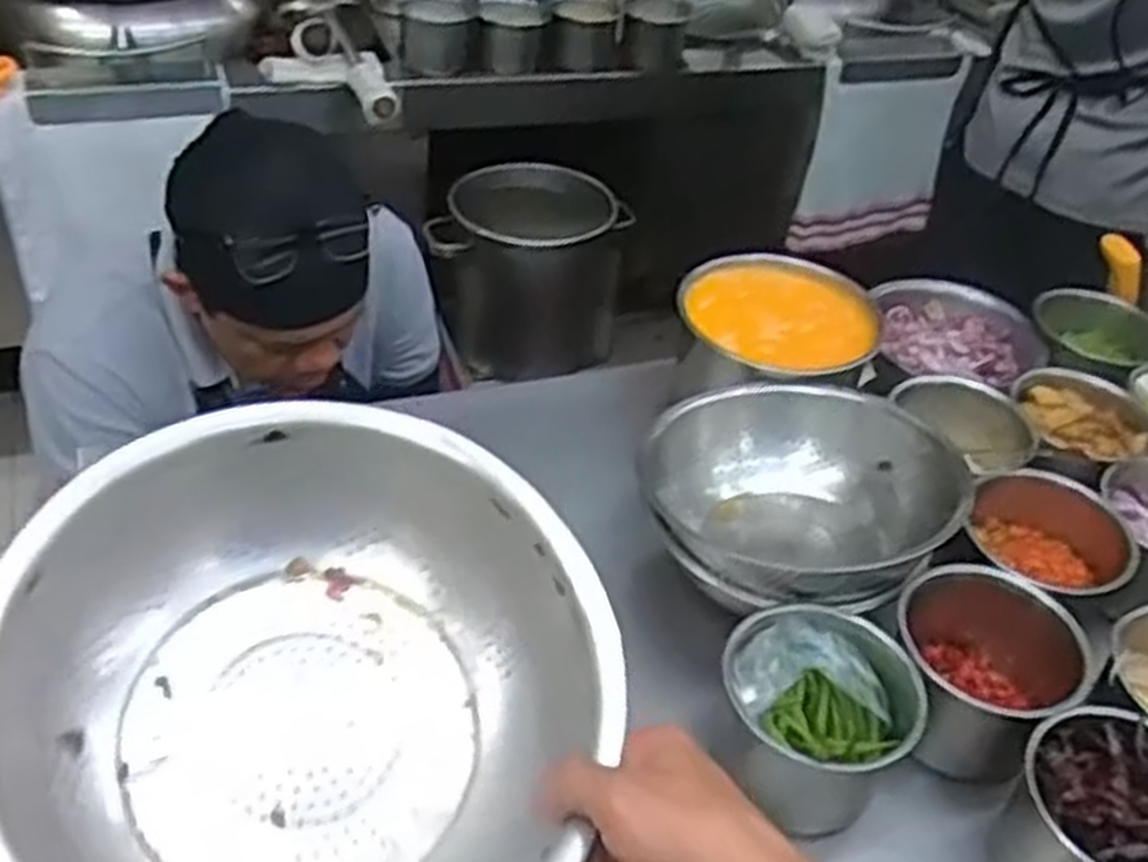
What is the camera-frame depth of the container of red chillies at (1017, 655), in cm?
72.7
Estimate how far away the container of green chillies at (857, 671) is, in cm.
70.5
